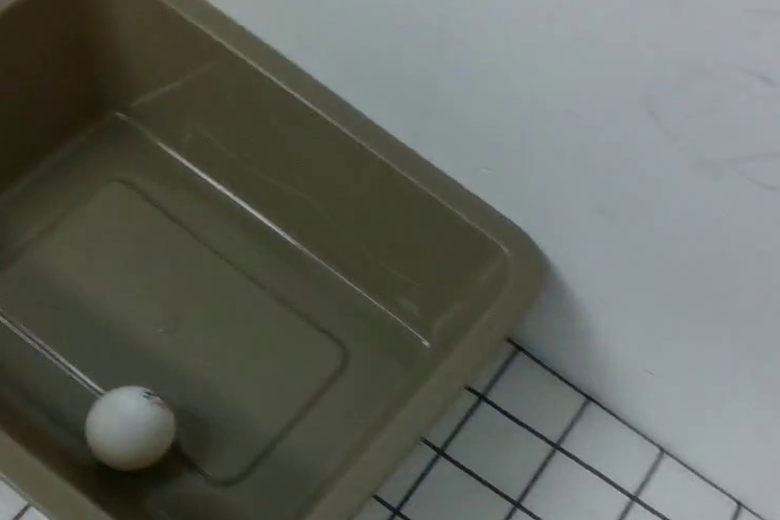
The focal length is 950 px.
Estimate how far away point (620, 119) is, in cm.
36.3
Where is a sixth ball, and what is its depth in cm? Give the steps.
Position in the image: (129, 426)
Endpoints: (97, 459), (160, 396)
Size in the image = √((160 − 97)² + (459 − 396)²) = 89 px
True size ≈ 4.1 cm
Distance from the camera = focal length × true size / size in the image = 950 × 4.1 / 89 = 43.8 cm
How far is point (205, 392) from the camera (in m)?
0.487
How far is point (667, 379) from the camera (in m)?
0.469
